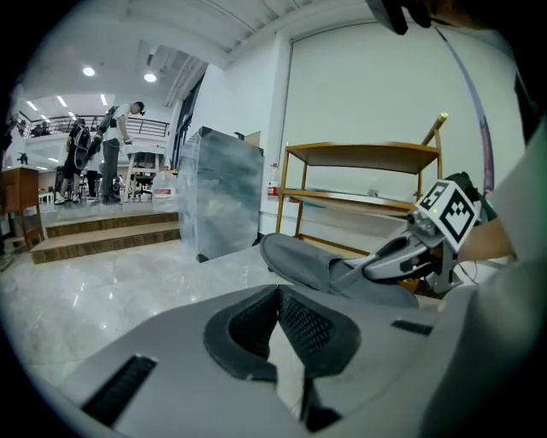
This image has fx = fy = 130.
In this photo, of point <175, 157> and the grey marbled block located at <218, 192>, the more distant one is point <175, 157>.
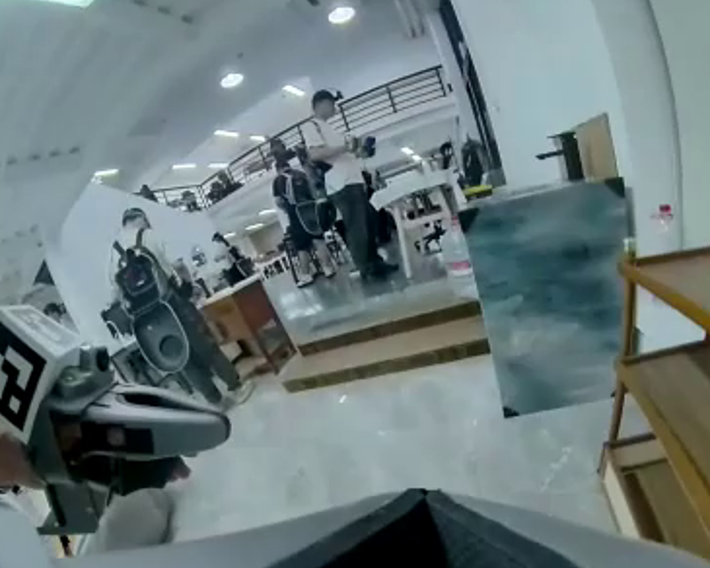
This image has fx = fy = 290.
In this photo, of point <366, 281> and point <440, 362>, the more distant one is point <366, 281>.
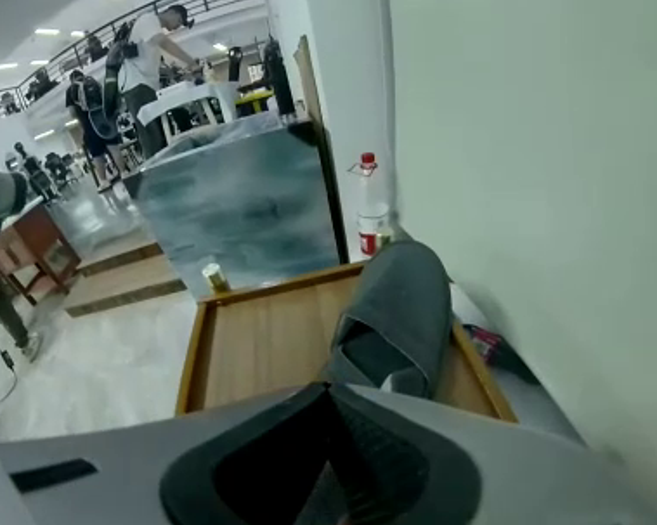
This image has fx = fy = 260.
In this photo, of the slipper located at <397, 316> and the wooden table located at <266, 340>, the more distant one is the wooden table.
